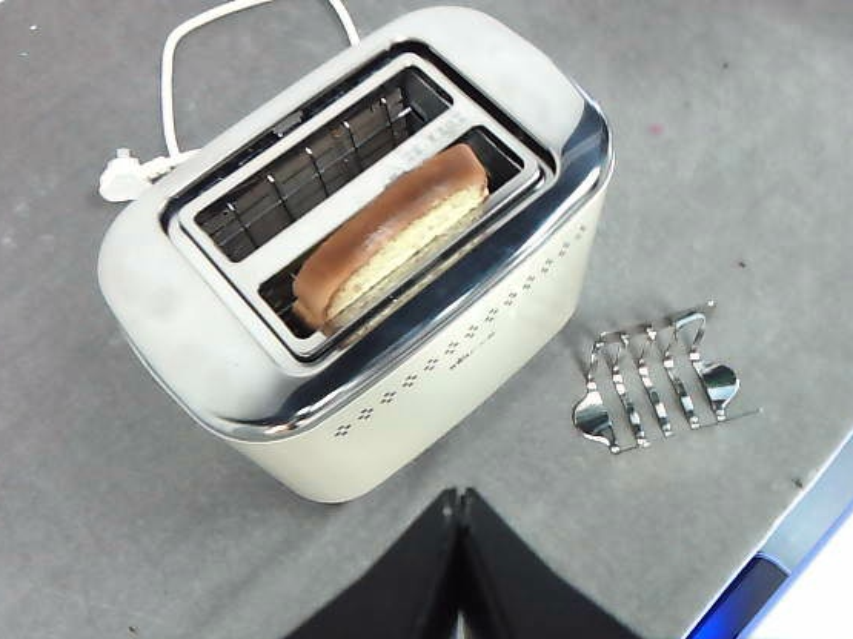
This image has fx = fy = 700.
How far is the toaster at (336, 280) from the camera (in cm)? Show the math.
Actual span ≈ 24.9 cm
Edge pixels: (178, 402), (581, 92)
Span in pixels = √((581 − 178)² + (402 − 92)²) = 508 px
Depth = focal length × actual span / span in pixels = 700 × 24.9 / 508 = 34.3 cm
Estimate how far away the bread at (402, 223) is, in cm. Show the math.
Actual span ≈ 10.7 cm
Edge pixels: (297, 312), (478, 160)
Span in pixels = √((478 − 297)² + (312 − 160)²) = 236 px
Depth = focal length × actual span / span in pixels = 700 × 10.7 / 236 = 31.7 cm
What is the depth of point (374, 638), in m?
0.080
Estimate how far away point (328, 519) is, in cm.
46.5
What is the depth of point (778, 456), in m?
0.467
